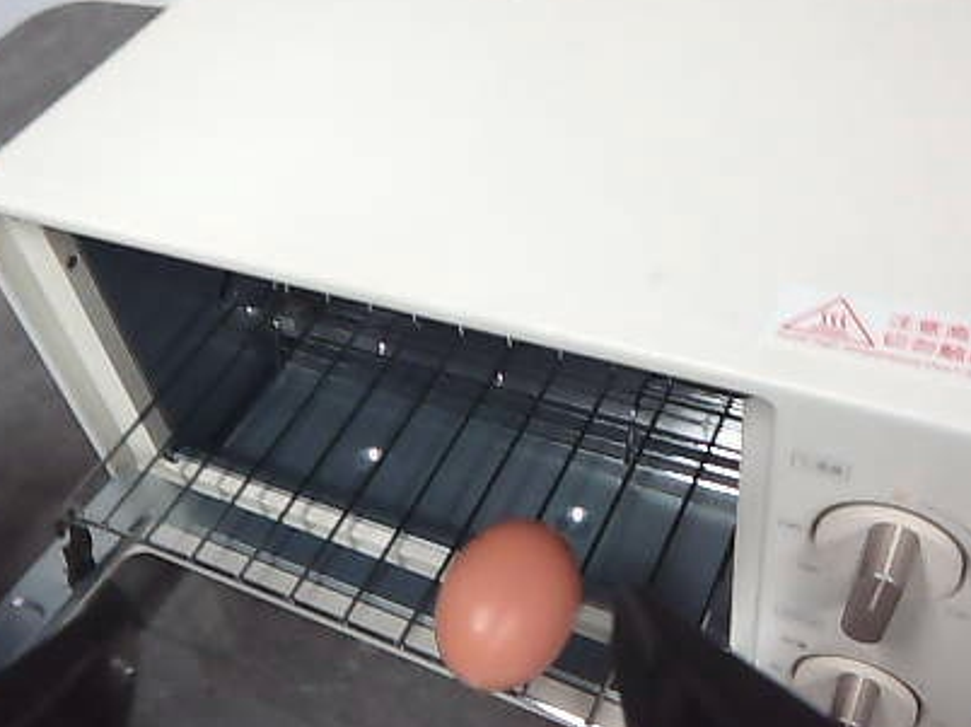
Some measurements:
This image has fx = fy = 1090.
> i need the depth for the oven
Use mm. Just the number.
345
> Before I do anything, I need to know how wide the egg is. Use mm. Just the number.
46
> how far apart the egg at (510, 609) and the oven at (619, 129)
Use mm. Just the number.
155
